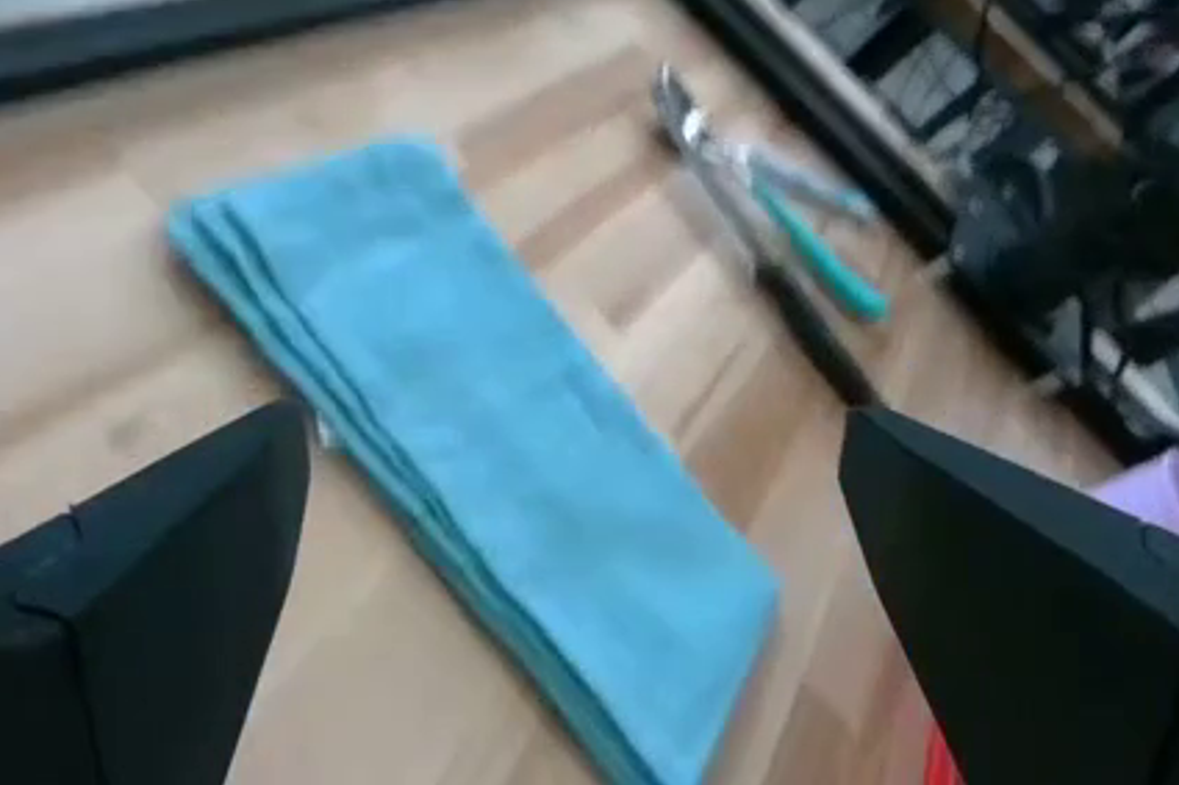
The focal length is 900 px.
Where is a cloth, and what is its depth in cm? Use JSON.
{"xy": [475, 445], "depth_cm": 29.9}
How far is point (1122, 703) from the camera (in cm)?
6.6
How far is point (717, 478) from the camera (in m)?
0.371
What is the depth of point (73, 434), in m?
0.235
